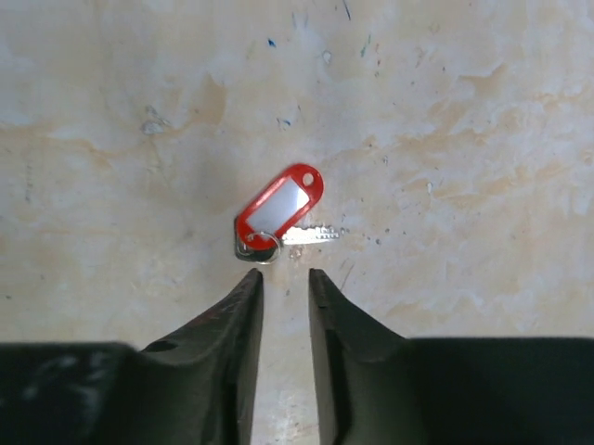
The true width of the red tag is 0.9 in.
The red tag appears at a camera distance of 6.9 in.
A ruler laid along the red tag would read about 1.9 in.
